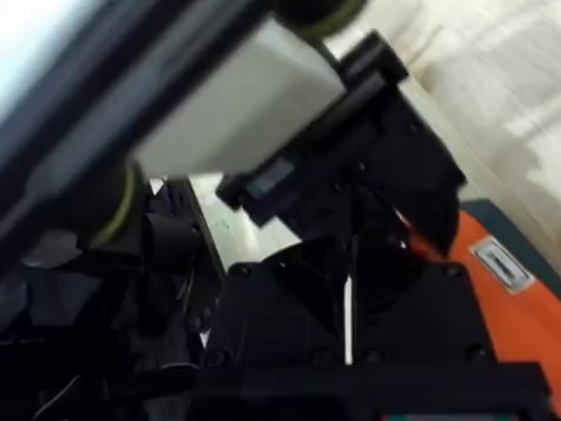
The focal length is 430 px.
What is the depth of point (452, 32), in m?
0.354
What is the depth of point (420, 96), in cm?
36.3
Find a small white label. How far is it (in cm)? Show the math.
Location: (493, 255)
Edges: (479, 242), (525, 288)
Size in the image = sqrt((525 - 479)^2 + (288 - 242)^2) = 65 px
Physical size ≈ 3.8 cm
Distance = focal length * physical size / size in the image = 430 * 3.8 / 65 = 25.1 cm
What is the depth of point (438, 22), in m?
0.363
